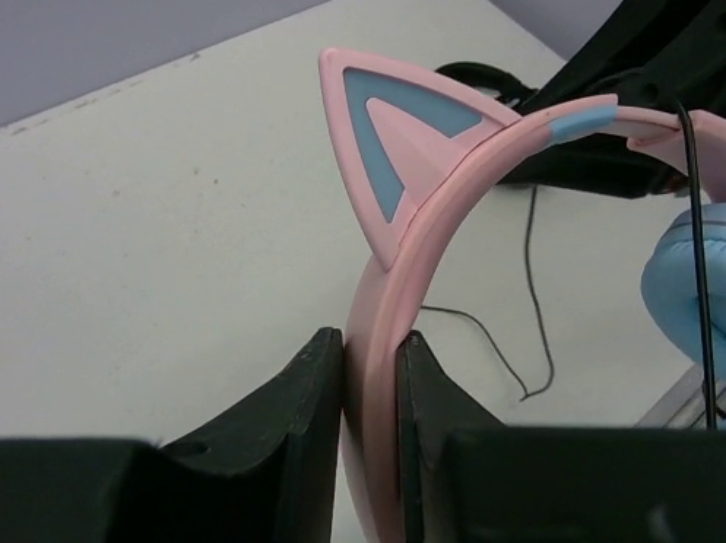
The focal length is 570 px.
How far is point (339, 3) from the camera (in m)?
0.848
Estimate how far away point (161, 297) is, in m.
0.574
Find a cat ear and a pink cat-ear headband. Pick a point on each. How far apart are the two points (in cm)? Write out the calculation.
Cat ear: at (405, 123), depth ~ 13.6 cm
Pink cat-ear headband: at (424, 145), depth ~ 13.7 cm
Offset in the image plane ~ 0.7 cm
Depth offset = 13.7 - 13.6 = 0.1 cm
Total distance = sqrt(offset in the image plane**2 + depth offset**2) = sqrt(0.7**2 + 0.1**2) = 0.7 cm
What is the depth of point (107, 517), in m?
0.033
